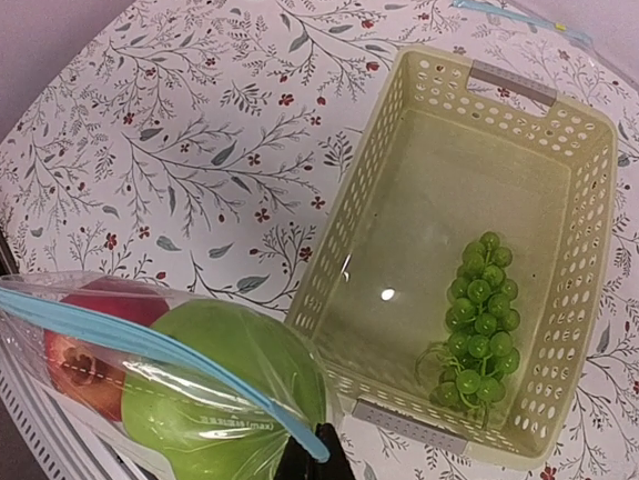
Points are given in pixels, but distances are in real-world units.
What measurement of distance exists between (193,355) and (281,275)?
24.3cm

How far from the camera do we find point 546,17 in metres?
0.40

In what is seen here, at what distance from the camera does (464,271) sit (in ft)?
0.99

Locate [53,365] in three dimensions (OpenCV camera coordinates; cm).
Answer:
(-11.6, 5.5, 13.1)

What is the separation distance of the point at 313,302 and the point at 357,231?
9.0cm

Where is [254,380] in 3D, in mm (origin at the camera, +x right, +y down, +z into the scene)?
(-19, 42, 106)

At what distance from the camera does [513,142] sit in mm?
342

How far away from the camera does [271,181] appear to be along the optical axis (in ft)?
1.21

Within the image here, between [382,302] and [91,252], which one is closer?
[382,302]

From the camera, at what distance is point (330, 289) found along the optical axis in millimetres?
323

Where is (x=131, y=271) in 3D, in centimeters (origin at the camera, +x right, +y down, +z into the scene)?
(-19.6, 3.3, 36.2)

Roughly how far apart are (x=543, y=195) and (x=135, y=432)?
37.4 cm

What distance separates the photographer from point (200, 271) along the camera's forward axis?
1.156ft

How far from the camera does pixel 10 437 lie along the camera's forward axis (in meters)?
0.32

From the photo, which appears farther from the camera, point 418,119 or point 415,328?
point 418,119

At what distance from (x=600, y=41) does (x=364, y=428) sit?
54.7cm

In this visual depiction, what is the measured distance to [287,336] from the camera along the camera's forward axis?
0.413 feet

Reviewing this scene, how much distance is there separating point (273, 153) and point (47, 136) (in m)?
0.37

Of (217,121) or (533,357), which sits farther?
(217,121)

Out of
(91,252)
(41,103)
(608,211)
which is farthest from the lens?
(41,103)

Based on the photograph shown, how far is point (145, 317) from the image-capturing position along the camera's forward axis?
137mm

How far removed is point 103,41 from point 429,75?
0.51m

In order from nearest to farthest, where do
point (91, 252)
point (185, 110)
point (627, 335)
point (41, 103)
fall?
point (627, 335) → point (91, 252) → point (185, 110) → point (41, 103)
